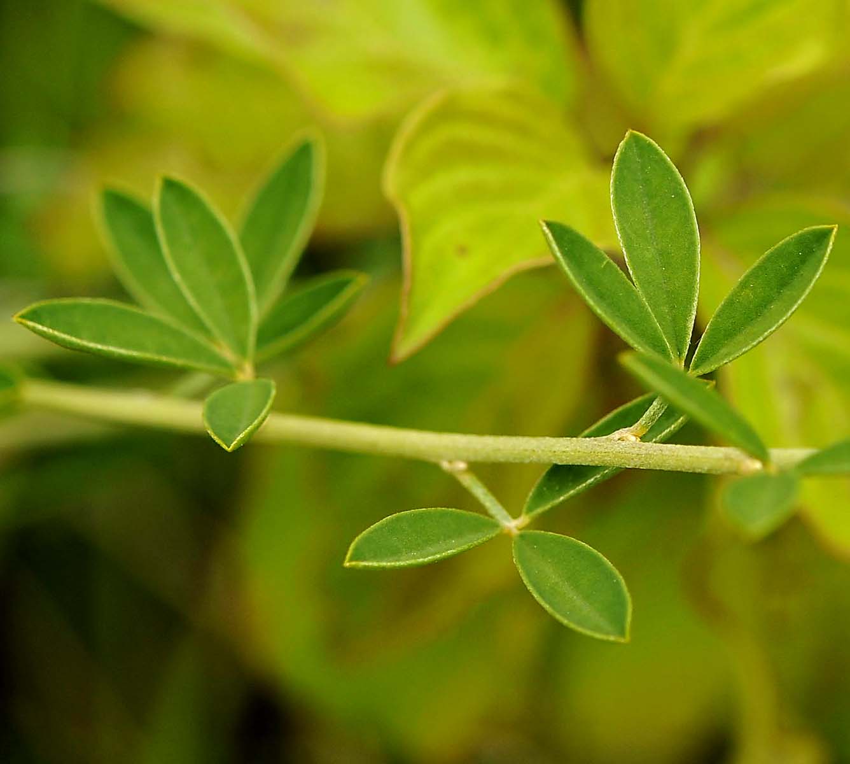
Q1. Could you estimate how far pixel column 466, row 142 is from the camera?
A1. About 15.7 cm.

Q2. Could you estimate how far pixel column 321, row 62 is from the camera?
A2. About 17.7 cm.

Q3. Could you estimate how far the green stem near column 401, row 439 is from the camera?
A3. About 12.6 cm.

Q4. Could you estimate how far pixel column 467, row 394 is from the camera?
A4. About 18.2 cm.

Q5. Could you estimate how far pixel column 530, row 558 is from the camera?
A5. About 11.6 cm.

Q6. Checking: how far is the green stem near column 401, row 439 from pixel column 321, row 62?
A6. It's about 6.9 cm.

